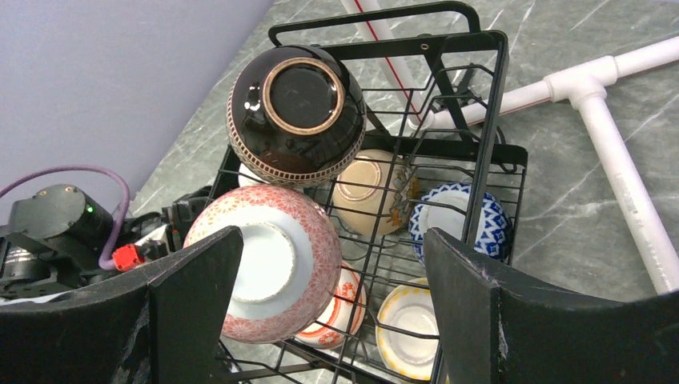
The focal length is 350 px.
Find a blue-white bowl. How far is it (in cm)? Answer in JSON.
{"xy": [430, 216], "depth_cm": 37.3}
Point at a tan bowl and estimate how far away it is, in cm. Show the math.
Pixel: (359, 198)
Opposite edges: (361, 234), (387, 152)
Span in the image = sqrt((387 - 361)^2 + (234 - 152)^2) = 86 px
Actual span: about 10.6 cm
Distance = focal length * actual span / span in the image = 350 * 10.6 / 86 = 43.1 cm
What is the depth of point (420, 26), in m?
0.571
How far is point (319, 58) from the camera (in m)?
0.240
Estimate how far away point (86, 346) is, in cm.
6.1
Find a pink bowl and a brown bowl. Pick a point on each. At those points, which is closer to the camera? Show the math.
Pink bowl: pixel (291, 260), depth: about 20.7 cm
Brown bowl: pixel (295, 108), depth: about 23.0 cm
Compare the depths: 20.7 < 23.0
Answer: pink bowl
